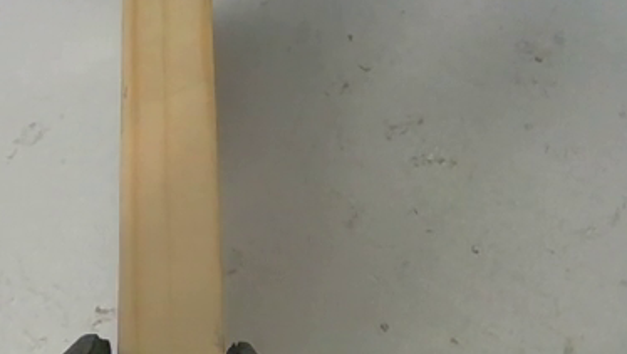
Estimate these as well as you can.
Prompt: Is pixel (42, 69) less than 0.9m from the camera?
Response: yes

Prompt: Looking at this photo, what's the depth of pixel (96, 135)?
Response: 0.54m

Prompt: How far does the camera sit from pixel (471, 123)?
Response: 0.53m

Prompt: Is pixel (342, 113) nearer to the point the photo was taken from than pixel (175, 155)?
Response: no

